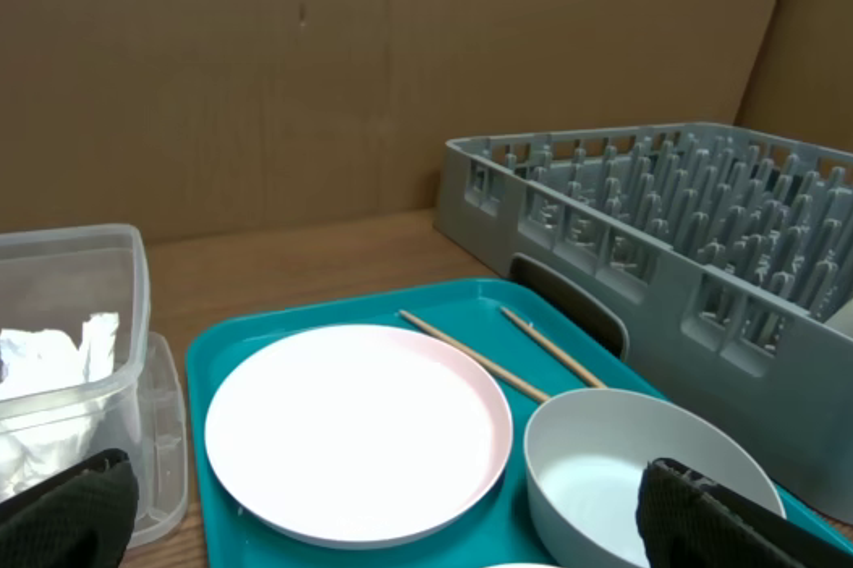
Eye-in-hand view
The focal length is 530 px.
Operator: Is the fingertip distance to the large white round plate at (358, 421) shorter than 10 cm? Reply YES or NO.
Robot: NO
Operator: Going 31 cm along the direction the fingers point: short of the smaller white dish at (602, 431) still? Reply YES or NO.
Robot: NO
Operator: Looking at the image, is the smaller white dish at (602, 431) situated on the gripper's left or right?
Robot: right
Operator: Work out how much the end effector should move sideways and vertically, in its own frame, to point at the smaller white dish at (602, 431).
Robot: right 12.8 cm; down 14.1 cm
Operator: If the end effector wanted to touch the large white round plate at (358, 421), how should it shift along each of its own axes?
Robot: left 2.0 cm; down 15.4 cm; forward 20.0 cm
